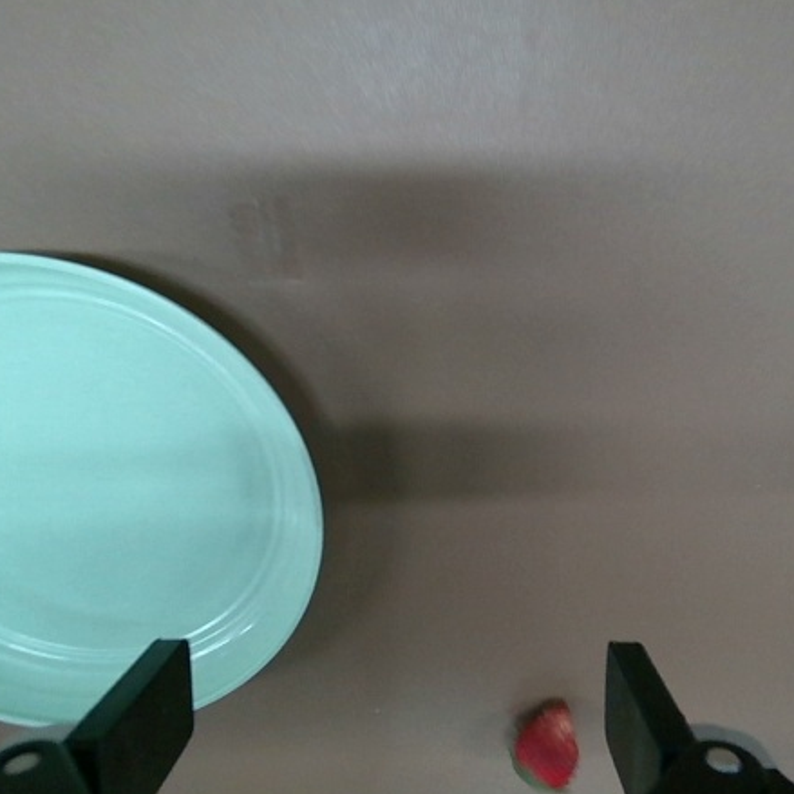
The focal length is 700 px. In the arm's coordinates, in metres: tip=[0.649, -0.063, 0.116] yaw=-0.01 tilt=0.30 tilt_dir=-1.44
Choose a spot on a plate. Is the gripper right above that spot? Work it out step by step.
Plate: at (87, 482)
Going straight down, the gripper lands at: (404, 435)
Gap right in the image ≈ -0.124 m
Gap up in the image ≈ -0.013 m
Image right, in the arm's axes = (cos(yaw), sin(yaw)) = (cos(-0.01), sin(-0.01)) = (1.000, -0.010)
Image up, in the arm's axes = (-sin(yaw), cos(yaw)) = (0.010, 1.000)
Move = gap right × image right + gap up × image up = -0.124 × (1.000, -0.010) + (-0.013) × (0.010, 1.000) = (-0.124, -0.012) m
New position = tip + move = (0.649, -0.063) + (-0.124, -0.012) = (0.525, -0.075) m
Length of the move = √((-0.124)² + (-0.012)²) = 0.125 m
Lined up (within 0.02 m)? 0.125 ≥ 0.02, so no
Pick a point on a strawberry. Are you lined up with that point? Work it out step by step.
Strawberry: at (545, 753)
Going straight down, the gripper lands at: (404, 435)
Gap right in the image ≈ 0.057 m
Gap up in the image ≈ -0.147 m
Image right, in the arm's axes = (cos(yaw), sin(yaw)) = (cos(-0.01), sin(-0.01)) = (1.000, -0.010)
Image up, in the arm's axes = (-sin(yaw), cos(yaw)) = (0.010, 1.000)
Move = gap right × image right + gap up × image up = 0.057 × (1.000, -0.010) + (-0.147) × (0.010, 1.000) = (0.056, -0.148) m
New position = tip + move = (0.649, -0.063) + (0.056, -0.148) = (0.705, -0.211) m
Length of the move = √(0.056² + (-0.148)²) = 0.158 m
Lined up (within 0.02 m)? 0.158 ≥ 0.02, so no
